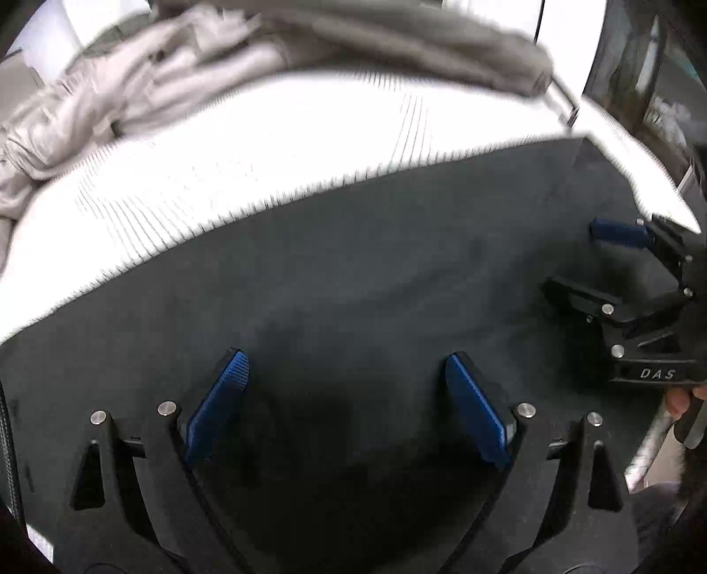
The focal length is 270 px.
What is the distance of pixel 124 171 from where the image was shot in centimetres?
26.6

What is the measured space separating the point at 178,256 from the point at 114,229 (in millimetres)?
132

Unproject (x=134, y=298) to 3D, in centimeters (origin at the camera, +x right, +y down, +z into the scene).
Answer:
(-15.0, 0.8, 15.1)

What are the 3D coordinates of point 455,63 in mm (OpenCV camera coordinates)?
(185, -379, 320)

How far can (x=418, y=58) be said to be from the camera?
34.2cm

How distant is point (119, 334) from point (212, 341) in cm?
8.2

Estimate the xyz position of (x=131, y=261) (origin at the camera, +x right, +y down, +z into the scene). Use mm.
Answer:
(-180, -21, 177)

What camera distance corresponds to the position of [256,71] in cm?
34.5

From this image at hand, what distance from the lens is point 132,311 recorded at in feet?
0.477

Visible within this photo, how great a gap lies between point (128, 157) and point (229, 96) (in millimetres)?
196

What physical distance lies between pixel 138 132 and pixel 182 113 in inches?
4.20

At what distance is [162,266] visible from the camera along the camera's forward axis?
164 mm

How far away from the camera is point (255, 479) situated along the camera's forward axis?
9.8 cm

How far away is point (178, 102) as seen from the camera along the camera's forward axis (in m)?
0.311

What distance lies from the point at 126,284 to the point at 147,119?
37.2 centimetres

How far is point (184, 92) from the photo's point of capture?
306 millimetres

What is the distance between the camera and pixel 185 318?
0.142 meters
